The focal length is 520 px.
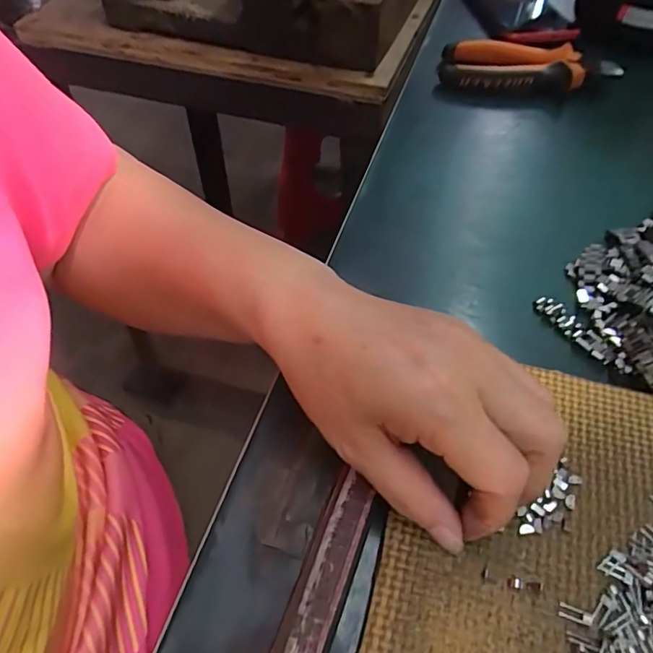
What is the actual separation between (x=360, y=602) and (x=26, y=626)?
125mm

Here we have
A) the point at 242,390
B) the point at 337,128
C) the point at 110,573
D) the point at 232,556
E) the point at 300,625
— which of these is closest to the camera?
the point at 300,625

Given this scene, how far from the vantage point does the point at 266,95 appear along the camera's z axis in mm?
520

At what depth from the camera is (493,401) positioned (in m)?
0.200

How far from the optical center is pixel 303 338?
21.4cm

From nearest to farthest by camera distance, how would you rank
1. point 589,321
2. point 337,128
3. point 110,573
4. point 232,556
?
point 232,556, point 110,573, point 589,321, point 337,128

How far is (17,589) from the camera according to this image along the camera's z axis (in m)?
0.171

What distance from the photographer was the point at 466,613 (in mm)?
209

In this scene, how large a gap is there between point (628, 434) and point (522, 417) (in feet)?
0.307

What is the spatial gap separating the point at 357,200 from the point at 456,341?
20.2cm

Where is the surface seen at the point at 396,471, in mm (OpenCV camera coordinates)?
(28, 58, 209)

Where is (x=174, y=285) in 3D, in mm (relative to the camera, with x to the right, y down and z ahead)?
(-80, -21, 272)

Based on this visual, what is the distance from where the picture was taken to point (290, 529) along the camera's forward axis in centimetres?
23.2

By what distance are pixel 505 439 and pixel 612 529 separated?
79 millimetres

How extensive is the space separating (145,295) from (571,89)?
0.381 meters

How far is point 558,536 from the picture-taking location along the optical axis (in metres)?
0.225

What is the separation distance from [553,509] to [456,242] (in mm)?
182

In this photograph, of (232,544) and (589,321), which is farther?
(589,321)

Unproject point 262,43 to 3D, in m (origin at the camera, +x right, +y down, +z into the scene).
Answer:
(-0.063, -0.277, 0.508)

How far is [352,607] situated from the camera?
8.52 inches

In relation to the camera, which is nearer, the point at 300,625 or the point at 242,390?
the point at 300,625

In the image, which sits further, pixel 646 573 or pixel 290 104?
pixel 290 104

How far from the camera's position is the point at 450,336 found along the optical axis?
0.680 ft
